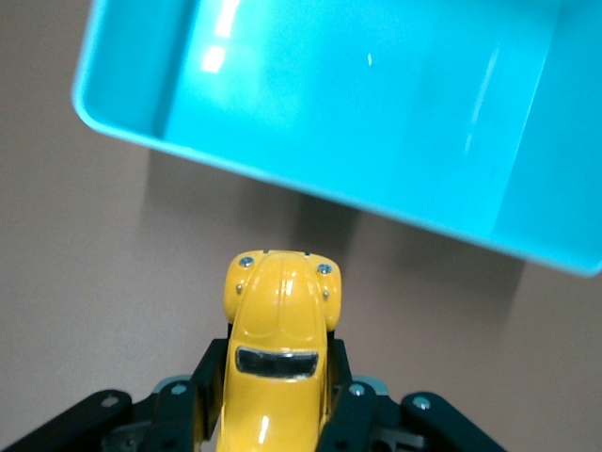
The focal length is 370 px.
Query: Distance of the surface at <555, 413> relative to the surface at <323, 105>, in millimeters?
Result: About 381 millimeters.
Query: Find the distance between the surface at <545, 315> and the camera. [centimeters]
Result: About 35.3 centimeters.
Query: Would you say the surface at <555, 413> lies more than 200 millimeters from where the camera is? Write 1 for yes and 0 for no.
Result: 1
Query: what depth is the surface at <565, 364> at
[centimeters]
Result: About 36.2 centimeters.
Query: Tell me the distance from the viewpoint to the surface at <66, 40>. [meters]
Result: About 0.264 meters.
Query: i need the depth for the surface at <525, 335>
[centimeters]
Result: About 35.2 centimeters.
